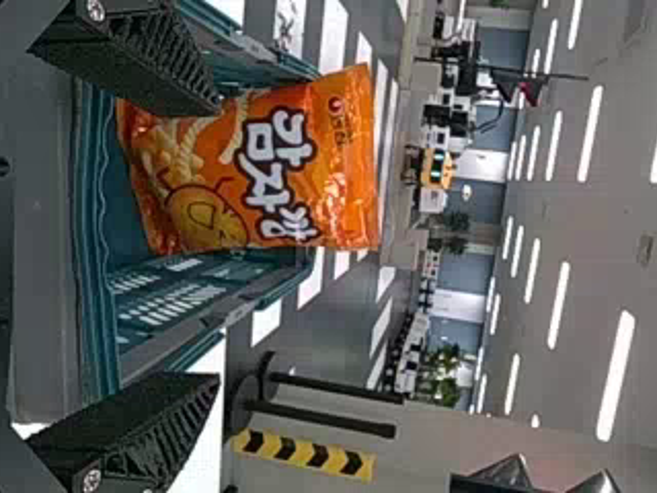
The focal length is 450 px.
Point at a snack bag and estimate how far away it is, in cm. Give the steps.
Position in the image: (253, 177)
Opposite edges: (133, 180), (372, 156)
Size in the image = √((372 − 133)² + (180 − 156)²) = 240 px
True size ≈ 21.7 cm
Distance = focal length × true size ÷ size in the image = 450 × 21.7 ÷ 240 = 40.7 cm
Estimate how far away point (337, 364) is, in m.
4.809
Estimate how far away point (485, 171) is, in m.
12.610
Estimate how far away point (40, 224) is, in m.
0.177
